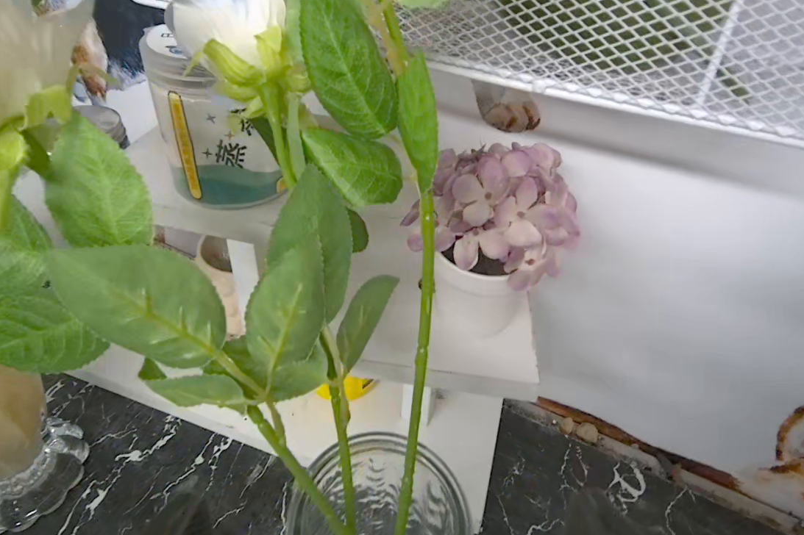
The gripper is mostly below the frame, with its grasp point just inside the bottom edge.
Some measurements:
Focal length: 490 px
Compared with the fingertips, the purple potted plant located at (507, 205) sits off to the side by 6.1 cm right.
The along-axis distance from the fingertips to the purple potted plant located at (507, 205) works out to 18.4 cm.
